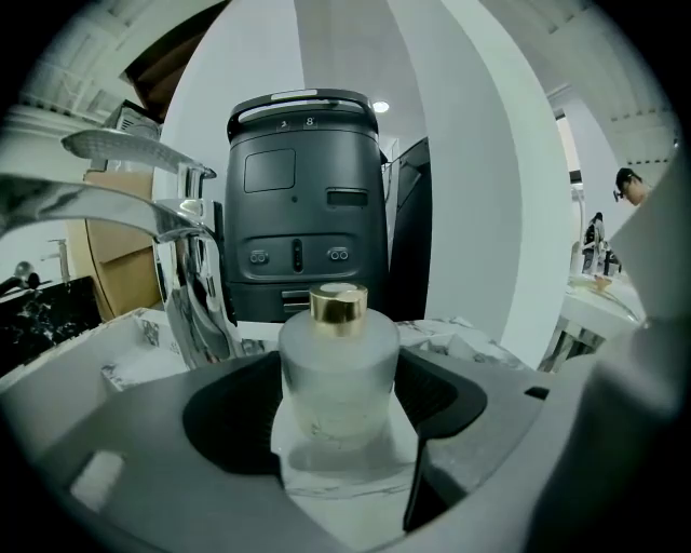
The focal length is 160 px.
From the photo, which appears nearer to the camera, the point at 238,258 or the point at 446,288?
the point at 446,288

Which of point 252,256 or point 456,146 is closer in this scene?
point 456,146

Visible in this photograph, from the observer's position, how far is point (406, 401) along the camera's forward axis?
2.82 inches

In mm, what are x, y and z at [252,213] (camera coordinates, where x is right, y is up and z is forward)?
(-272, 181, 416)

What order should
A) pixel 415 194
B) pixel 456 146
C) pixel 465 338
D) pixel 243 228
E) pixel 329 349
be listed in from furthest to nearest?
pixel 415 194
pixel 243 228
pixel 456 146
pixel 465 338
pixel 329 349

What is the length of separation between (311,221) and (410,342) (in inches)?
15.79

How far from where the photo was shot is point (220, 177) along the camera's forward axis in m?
0.533

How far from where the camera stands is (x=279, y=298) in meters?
0.469

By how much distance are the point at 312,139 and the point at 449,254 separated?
474 mm

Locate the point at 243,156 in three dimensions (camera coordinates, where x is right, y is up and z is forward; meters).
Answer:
(-0.313, 0.365, 0.381)

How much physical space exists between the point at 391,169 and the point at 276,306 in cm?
89.6

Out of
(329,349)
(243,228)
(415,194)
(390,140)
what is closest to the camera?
(329,349)

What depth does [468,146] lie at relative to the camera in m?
0.203

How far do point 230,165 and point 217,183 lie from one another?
0.696 feet

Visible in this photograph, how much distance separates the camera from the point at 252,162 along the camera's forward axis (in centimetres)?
38.4

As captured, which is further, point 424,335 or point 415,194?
point 415,194

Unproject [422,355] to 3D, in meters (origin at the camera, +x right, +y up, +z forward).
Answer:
(0.038, -0.040, 0.072)

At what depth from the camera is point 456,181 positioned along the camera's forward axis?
0.854 feet

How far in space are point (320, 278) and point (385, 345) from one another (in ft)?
1.336

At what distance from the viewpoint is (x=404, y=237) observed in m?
0.742

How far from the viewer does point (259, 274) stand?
453mm

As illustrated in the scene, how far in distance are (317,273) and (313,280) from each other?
0.075 feet

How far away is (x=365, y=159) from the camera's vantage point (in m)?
0.431
